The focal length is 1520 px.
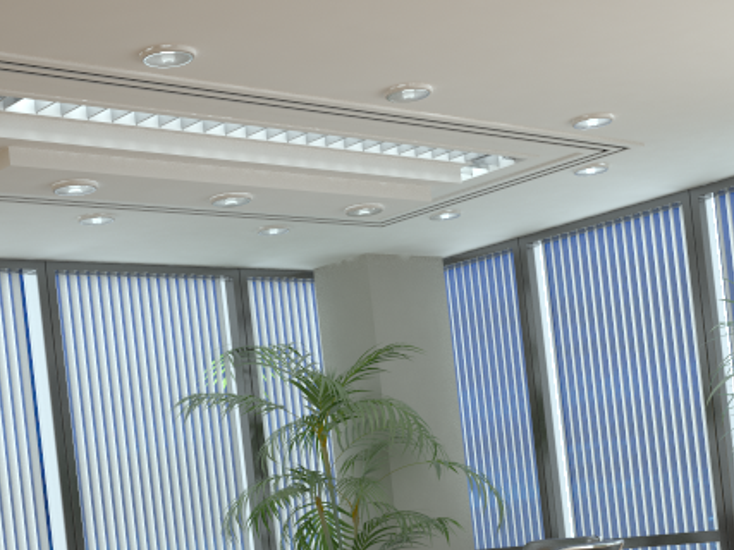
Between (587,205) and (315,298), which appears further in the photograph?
(315,298)

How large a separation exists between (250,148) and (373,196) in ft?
3.15

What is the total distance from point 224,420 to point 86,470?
123 centimetres

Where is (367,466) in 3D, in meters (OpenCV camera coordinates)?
(0.00, 1.30, 10.23)

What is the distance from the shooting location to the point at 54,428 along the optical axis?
32.6 ft

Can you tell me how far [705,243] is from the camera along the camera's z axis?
33.2 feet

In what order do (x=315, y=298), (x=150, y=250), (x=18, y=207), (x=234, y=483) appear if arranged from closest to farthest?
(x=18, y=207)
(x=150, y=250)
(x=234, y=483)
(x=315, y=298)

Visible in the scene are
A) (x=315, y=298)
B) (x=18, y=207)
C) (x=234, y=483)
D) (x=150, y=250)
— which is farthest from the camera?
(x=315, y=298)

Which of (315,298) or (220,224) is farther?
(315,298)

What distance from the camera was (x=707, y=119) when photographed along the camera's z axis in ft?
27.4

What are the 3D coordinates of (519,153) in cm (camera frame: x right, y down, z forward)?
(85, -66, 865)

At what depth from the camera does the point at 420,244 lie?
36.6ft

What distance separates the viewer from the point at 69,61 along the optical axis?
6.21 meters

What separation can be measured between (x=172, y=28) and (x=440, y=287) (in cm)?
598

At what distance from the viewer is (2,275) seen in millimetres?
10027

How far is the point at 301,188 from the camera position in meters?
8.10

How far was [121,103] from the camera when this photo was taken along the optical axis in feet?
22.5

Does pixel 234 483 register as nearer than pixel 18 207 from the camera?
No

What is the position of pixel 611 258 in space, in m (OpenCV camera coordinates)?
(1.72, -0.11, 10.84)

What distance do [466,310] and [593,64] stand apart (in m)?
4.89

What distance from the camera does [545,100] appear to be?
24.9 feet

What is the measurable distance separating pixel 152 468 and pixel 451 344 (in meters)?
2.57

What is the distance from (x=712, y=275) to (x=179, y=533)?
405cm
